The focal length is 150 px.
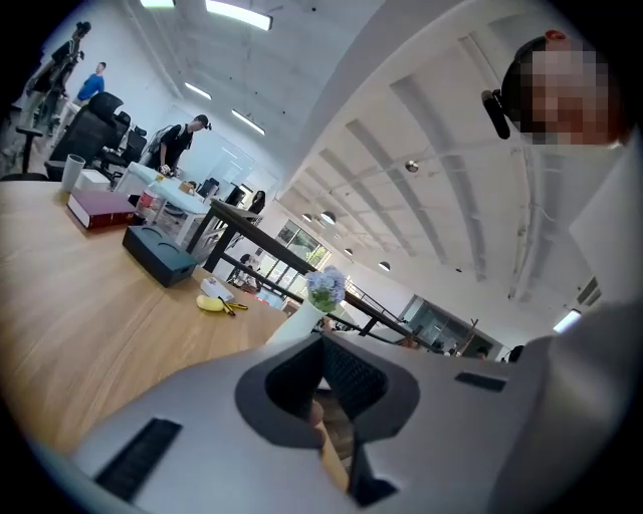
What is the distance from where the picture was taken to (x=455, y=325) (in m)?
4.332

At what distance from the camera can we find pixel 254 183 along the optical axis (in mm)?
4640

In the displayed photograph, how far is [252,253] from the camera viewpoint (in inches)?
280.19

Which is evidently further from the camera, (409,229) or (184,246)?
(409,229)

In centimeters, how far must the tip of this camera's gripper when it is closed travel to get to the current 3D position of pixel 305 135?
209.8

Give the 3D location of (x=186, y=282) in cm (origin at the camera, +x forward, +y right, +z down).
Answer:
(43.8, -48.0, 8.9)

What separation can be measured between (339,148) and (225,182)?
368.2cm

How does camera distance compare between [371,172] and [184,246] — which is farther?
[371,172]

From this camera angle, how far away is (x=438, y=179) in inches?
95.29

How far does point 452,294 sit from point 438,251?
62.14 inches

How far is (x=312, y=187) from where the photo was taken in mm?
6247

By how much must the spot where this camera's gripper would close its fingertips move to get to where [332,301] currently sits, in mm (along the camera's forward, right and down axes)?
(289, 23, 65)

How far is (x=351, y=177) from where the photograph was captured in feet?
14.567

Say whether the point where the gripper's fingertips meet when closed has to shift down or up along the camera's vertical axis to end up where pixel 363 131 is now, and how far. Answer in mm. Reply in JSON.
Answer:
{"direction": "up", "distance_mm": 2810}

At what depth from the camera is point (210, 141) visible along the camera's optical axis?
359.4 centimetres

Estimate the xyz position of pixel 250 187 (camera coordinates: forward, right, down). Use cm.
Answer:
(461.8, -236.0, -240.4)

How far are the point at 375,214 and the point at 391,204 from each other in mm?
917

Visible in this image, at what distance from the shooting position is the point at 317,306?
410 millimetres

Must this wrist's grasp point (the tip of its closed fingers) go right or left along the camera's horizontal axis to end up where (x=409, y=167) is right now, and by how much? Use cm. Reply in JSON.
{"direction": "right", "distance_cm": 125.8}

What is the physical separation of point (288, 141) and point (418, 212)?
4569mm

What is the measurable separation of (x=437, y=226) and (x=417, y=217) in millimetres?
700

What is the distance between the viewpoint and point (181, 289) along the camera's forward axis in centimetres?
39.3

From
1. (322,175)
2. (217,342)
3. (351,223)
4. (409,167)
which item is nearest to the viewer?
(217,342)

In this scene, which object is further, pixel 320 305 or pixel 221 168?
pixel 221 168

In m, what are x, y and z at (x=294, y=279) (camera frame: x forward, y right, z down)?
(8.630, -1.470, 1.254)

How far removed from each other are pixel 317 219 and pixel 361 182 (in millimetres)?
3186

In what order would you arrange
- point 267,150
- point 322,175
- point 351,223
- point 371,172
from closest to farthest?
point 371,172 → point 267,150 → point 322,175 → point 351,223
